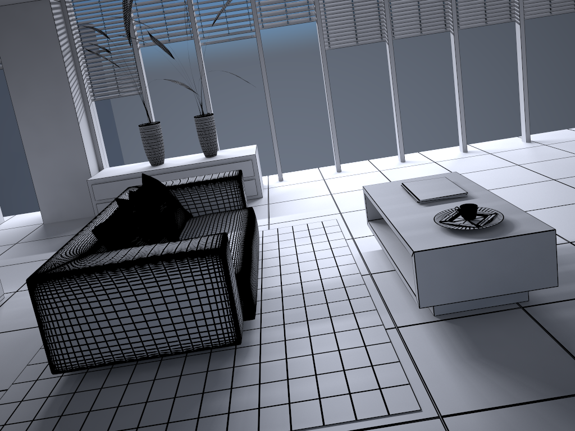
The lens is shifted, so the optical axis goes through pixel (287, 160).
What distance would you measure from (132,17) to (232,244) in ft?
10.7

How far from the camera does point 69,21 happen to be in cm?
511

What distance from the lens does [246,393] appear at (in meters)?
2.04

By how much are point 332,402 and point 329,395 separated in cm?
4

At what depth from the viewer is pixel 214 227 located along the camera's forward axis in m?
3.28

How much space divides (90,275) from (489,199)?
2.09 m

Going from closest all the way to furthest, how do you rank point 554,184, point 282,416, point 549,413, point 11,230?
point 549,413
point 282,416
point 554,184
point 11,230

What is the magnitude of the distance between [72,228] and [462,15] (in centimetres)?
464

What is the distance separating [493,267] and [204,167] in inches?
125

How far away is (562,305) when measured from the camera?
91.4 inches

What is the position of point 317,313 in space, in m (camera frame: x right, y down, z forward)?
(0.16, 0.80, 2.57)

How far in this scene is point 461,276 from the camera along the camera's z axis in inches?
88.6

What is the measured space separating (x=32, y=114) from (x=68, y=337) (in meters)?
3.45

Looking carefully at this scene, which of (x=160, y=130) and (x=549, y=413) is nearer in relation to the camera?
(x=549, y=413)

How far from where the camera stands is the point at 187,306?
2.22 metres

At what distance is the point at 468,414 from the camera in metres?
1.74

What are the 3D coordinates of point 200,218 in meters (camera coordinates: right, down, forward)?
(-0.62, 0.41, 3.53)

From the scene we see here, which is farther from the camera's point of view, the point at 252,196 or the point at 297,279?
the point at 252,196

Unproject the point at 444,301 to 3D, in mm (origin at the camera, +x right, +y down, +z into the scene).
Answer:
(720, 645, 2270)

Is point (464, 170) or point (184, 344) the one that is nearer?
point (184, 344)

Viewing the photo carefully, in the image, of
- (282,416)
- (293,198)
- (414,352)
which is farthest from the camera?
(293,198)

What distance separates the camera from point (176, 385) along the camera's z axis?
2154mm

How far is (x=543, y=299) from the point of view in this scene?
2.39 metres
